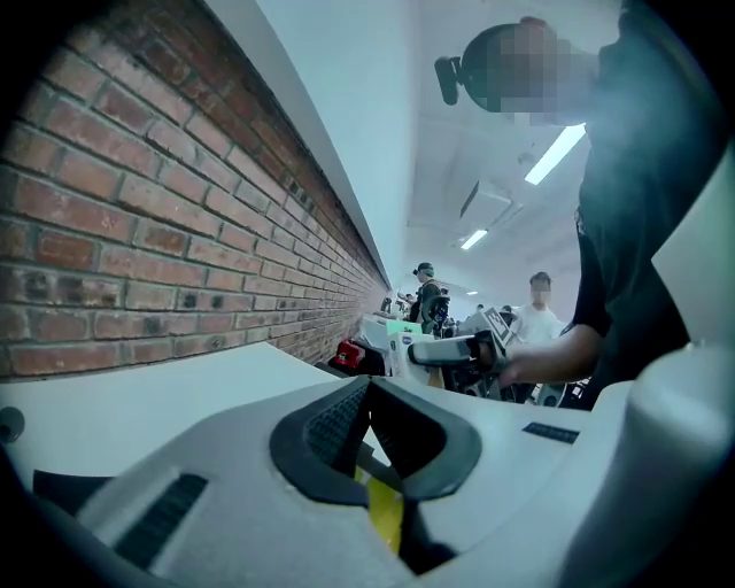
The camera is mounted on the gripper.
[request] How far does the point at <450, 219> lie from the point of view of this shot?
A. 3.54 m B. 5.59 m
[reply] A. 3.54 m
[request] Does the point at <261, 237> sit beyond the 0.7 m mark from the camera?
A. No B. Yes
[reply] A. No
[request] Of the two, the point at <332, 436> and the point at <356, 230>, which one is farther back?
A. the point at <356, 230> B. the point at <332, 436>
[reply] A. the point at <356, 230>
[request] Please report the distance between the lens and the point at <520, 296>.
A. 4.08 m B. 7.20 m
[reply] A. 4.08 m
